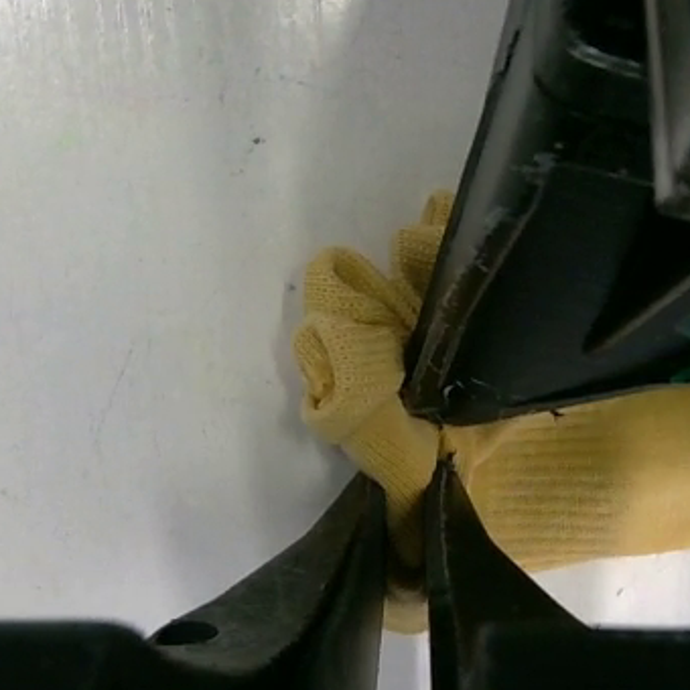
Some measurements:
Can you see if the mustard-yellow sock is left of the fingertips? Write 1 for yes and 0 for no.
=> 0
